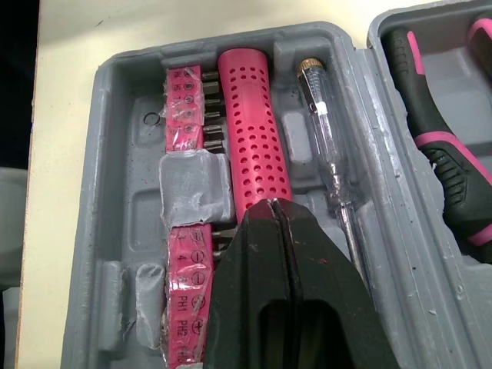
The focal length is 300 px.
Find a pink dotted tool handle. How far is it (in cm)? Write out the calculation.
Pixel: (250, 131)
Edge pixels: (228, 137), (277, 131)
Size in pixels = sqrt((277 - 228)^2 + (137 - 131)^2) = 49 px
Real size ≈ 2.0 cm
Depth = focal length * real size / size in pixels = 300 * 2.0 / 49 = 12.2 cm
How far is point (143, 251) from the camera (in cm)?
11.8
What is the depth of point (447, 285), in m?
0.095
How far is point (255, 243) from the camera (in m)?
0.068
